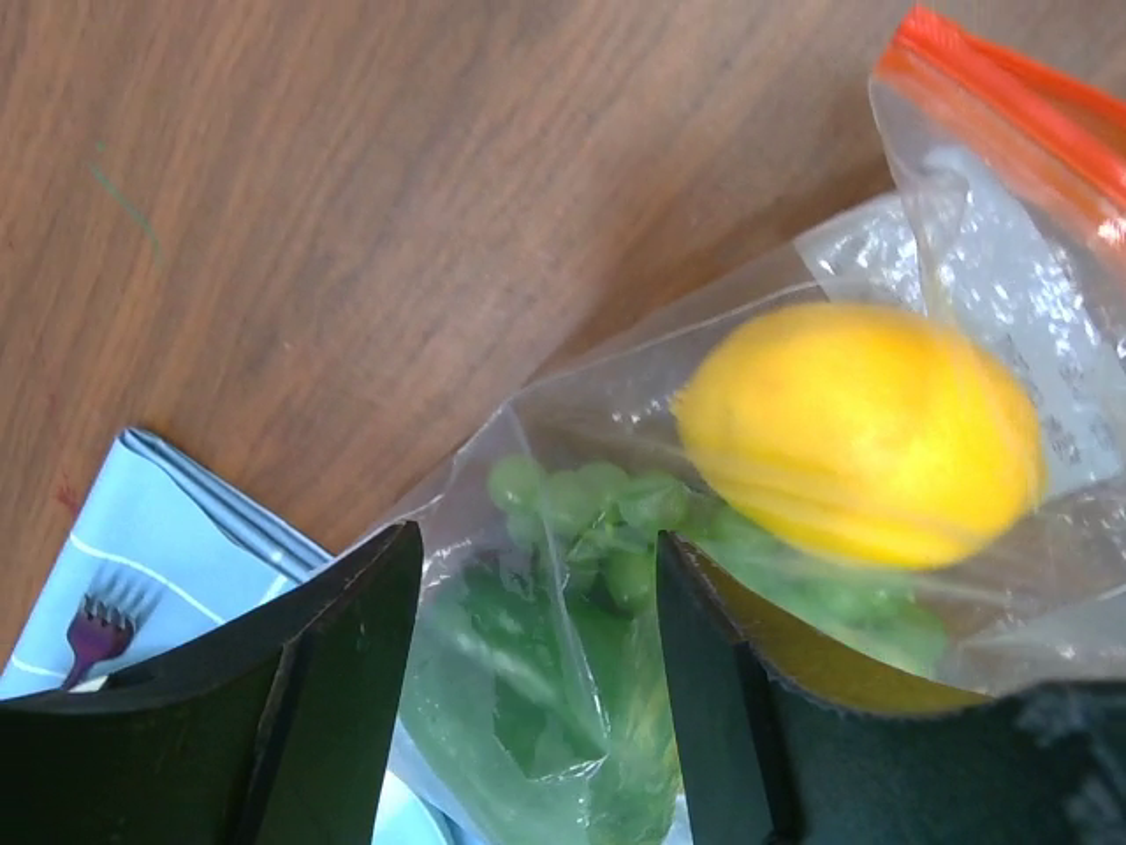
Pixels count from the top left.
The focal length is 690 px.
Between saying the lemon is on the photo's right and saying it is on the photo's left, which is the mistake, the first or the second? the second
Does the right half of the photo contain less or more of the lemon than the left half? more
